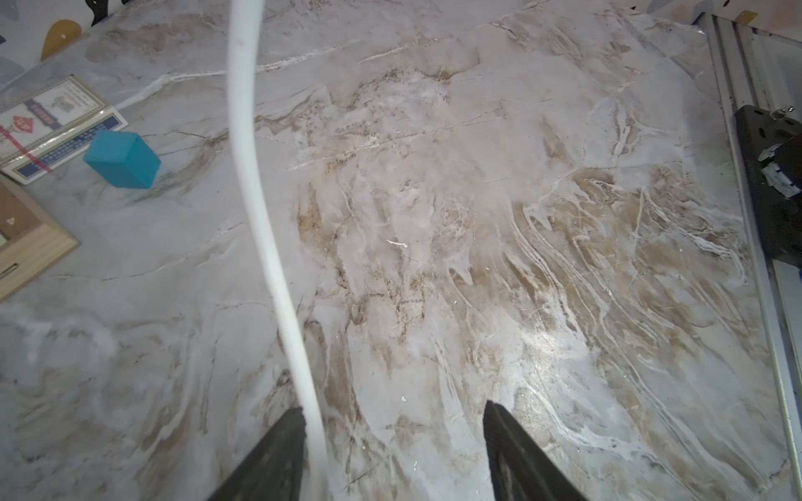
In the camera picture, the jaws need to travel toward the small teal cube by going up.
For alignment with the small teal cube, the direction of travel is left.
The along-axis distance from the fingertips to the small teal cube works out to 160 millimeters.
